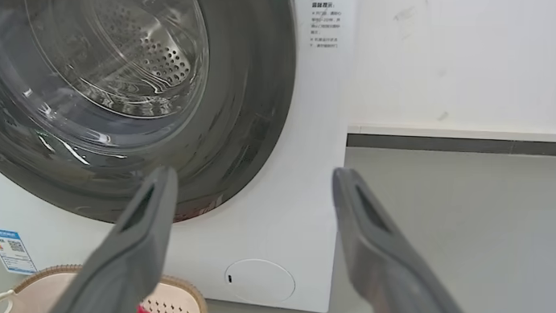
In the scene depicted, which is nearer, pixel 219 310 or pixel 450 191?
pixel 219 310

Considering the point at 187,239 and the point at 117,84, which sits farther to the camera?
the point at 187,239

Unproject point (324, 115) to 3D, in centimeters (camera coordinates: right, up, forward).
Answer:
(5.3, 4.9, 47.1)

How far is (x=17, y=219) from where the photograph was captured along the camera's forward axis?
25.00 inches

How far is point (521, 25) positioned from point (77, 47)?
97.7 centimetres

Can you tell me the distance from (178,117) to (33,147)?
20.7cm

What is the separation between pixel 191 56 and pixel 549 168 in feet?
3.36

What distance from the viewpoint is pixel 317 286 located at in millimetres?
637

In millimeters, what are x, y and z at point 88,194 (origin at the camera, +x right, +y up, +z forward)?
(-264, -52, 531)

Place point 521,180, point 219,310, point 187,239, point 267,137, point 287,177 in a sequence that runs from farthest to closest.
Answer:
point 521,180 > point 219,310 > point 187,239 > point 287,177 > point 267,137

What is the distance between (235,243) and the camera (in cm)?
60.3

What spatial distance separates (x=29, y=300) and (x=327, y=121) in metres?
0.51

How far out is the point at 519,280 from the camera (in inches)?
30.41

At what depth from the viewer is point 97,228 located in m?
0.62

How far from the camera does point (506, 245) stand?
852 mm

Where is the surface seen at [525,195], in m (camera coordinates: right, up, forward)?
(0.593, -0.093, 0.991)

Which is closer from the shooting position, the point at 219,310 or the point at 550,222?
the point at 219,310

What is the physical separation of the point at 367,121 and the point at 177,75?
724 mm

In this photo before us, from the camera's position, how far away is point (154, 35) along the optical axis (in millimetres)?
489

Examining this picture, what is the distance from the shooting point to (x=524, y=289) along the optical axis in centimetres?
75.7

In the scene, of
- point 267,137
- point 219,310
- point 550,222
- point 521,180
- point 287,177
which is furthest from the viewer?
point 521,180

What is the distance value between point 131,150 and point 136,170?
0.128 ft

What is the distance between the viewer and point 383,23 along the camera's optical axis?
994 millimetres
